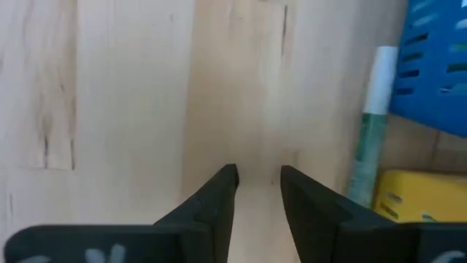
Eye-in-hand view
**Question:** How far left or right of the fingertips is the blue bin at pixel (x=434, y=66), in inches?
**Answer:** 2.6in right.

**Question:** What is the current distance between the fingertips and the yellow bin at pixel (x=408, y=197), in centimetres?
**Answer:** Approx. 6.3cm.

